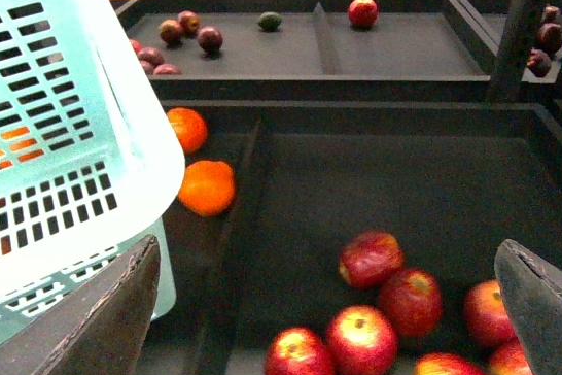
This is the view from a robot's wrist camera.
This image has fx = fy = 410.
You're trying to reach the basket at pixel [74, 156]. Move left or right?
left
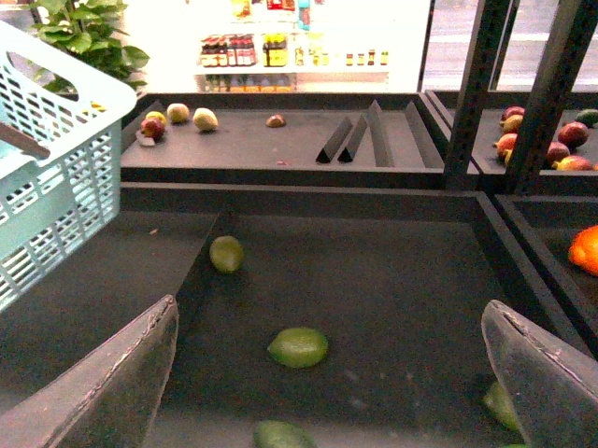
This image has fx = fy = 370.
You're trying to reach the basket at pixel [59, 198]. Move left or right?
left
